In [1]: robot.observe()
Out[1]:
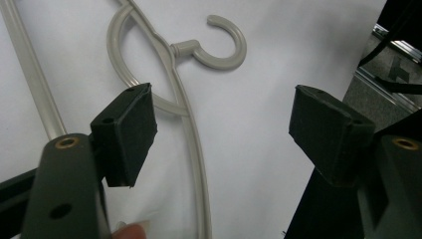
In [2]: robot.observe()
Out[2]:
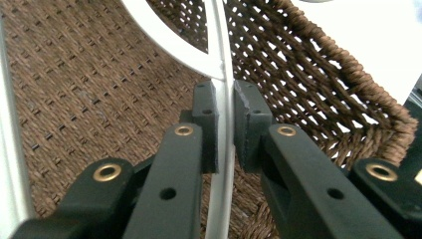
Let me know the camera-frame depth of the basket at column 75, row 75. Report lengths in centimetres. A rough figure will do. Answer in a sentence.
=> I'd estimate 21 cm.
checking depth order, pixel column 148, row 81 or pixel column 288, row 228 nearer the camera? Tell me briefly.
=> Should be pixel column 288, row 228.
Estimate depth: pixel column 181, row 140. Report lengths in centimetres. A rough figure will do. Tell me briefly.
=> 7 cm or so.
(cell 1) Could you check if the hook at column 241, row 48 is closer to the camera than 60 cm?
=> yep
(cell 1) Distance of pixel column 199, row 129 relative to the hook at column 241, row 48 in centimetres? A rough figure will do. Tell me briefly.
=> roughly 10 cm
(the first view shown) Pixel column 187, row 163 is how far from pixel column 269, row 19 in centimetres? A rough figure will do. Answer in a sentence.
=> It's about 19 cm.
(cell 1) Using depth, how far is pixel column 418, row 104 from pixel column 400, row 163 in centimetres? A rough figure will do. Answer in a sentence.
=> That's roughly 152 cm.
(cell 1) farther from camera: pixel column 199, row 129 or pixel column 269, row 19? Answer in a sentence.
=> Pixel column 269, row 19 is the more distant one.
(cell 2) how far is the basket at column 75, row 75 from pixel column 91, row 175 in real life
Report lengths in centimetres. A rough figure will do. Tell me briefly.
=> approx 19 cm
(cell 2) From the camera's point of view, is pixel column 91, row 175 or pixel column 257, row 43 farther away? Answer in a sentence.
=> My answer is pixel column 257, row 43.
